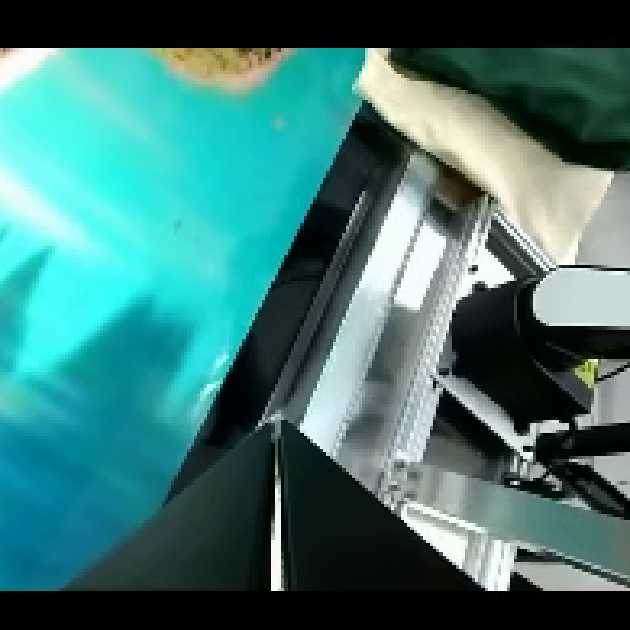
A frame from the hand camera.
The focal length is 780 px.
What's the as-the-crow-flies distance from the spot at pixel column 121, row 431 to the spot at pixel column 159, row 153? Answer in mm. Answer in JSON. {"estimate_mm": 228}
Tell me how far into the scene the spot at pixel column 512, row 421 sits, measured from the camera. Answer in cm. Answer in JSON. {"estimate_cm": 75.9}
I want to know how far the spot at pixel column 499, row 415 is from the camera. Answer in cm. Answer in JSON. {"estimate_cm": 75.0}
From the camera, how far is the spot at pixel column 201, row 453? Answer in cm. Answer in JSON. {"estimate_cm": 57.6}
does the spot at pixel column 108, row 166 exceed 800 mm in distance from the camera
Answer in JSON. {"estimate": false}
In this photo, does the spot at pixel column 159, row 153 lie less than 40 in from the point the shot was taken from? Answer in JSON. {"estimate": true}
